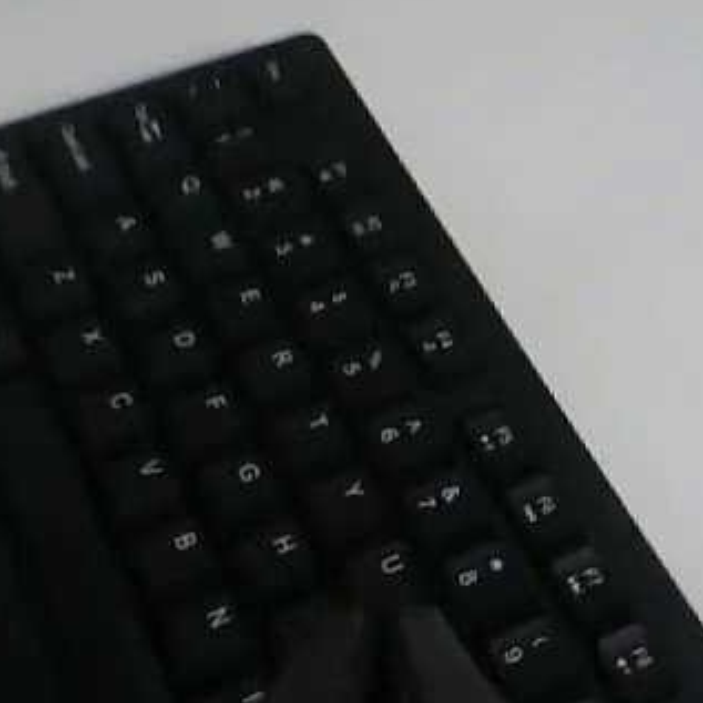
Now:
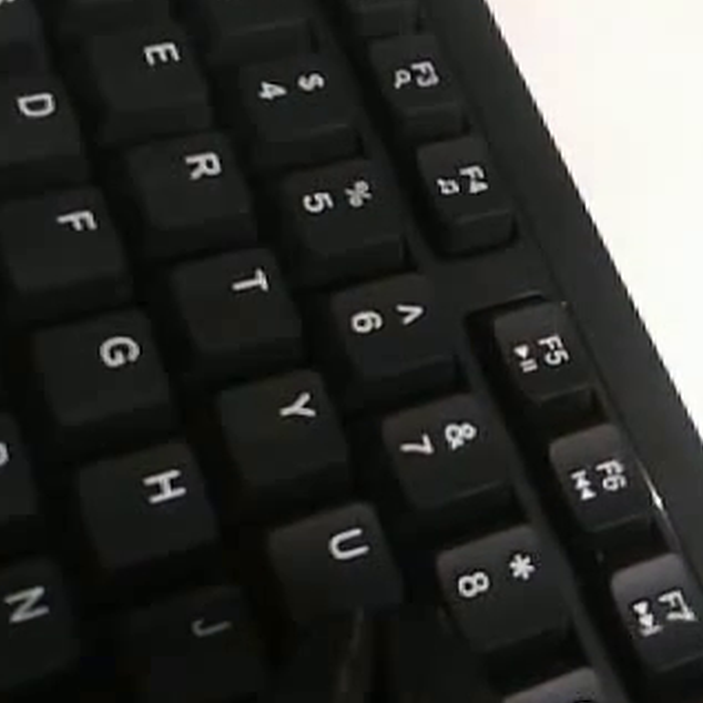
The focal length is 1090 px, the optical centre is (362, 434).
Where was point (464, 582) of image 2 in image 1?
[463, 576]
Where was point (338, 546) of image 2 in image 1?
[386, 565]
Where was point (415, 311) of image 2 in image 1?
[417, 424]
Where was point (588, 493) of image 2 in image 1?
[533, 517]
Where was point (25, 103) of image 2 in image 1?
[178, 339]
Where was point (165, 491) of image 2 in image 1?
[284, 547]
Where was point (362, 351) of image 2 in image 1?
[388, 451]
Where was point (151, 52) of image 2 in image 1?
[245, 296]
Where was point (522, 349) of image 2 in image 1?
[484, 437]
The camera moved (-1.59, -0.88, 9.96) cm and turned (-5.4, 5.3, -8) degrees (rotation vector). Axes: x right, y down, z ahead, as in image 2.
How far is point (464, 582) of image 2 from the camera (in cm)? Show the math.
In image 1: (463, 576)
Lens distortion: small
Corrected for the turn = (463, 576) rotated by (5.4, -5.3, 8) degrees = (348, 478)
Parallax in x = 348 − 464 = -116 px
Pixels from centre = 348 − 362 = -14 px
Depth = (focal length × move right − pixels from centre × move ahead) ÷ parallax = (1090 × (-1.59) − (-14) × 9.96) ÷ (-116) = (-1733.1 − (-139.44)) ÷ (-116) = -1593.66 ÷ (-116) = 13.7 cm
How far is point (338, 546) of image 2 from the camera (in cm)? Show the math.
In image 1: (386, 565)
Lens distortion: small
Corrected for the turn = (386, 565) rotated by (5.4, -5.3, 8) degrees = (274, 457)
Parallax in y = 457 − 546 = -89 px
Pixels from centre = 457 − 434 = 23 px
Depth = (focal length × move down − pixels from centre × move ahead) ÷ parallax = (1090 × (-0.88) − 23 × 9.96) ÷ (-89) = (-959.2 − 229.08) ÷ (-89) = -1188.28 ÷ (-89) = 13.4 cm
